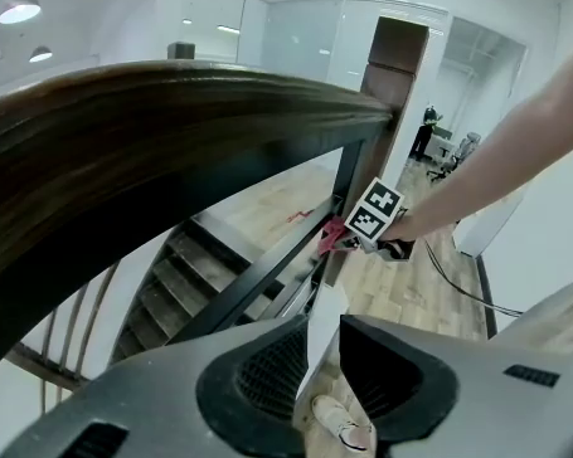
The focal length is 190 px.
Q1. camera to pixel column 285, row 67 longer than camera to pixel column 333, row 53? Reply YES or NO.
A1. YES.

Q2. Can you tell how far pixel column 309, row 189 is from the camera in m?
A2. 2.29

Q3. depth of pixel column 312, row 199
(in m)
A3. 2.12

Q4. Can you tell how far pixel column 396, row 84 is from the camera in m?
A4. 0.41

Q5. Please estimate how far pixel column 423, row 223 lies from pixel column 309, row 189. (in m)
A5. 2.05

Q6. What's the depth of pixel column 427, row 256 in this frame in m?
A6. 1.49

